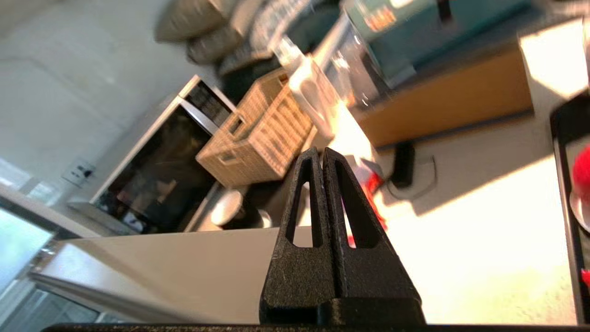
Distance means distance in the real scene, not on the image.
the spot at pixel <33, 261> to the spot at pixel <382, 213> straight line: 24.3 inches.
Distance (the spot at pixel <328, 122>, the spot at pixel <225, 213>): 14.4 inches.
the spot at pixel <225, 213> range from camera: 29.6 inches.
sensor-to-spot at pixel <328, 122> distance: 32.0 inches.
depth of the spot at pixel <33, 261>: 20.1 inches.
